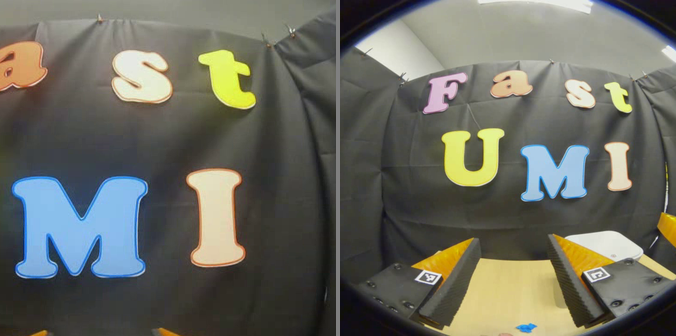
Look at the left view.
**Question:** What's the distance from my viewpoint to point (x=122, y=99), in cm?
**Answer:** 78.5 centimetres

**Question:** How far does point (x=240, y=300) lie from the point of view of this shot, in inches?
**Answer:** 27.7 inches

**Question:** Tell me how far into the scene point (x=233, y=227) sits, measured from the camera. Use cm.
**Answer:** 75.5 centimetres

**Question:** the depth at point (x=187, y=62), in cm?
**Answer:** 90.8 centimetres

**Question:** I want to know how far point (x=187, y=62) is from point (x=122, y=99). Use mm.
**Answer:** 310 millimetres

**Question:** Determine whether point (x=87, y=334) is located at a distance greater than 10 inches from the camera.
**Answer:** yes

